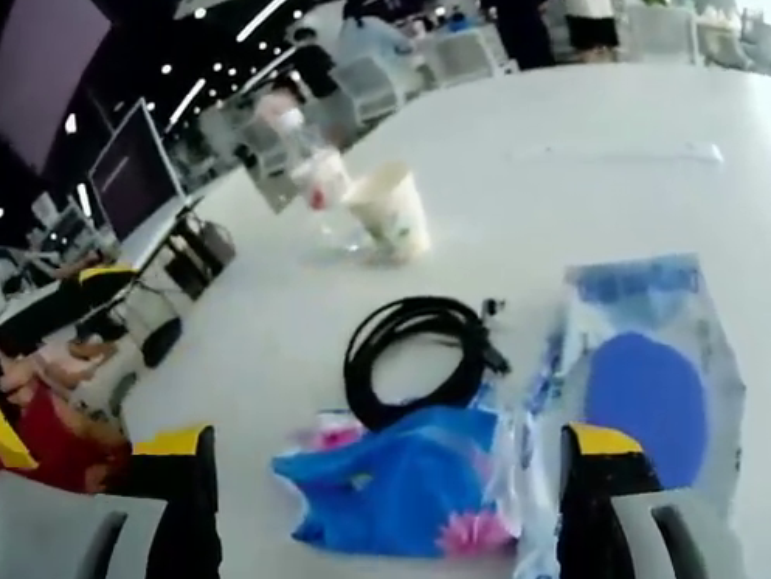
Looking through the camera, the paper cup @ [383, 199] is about 10.7 inches away.
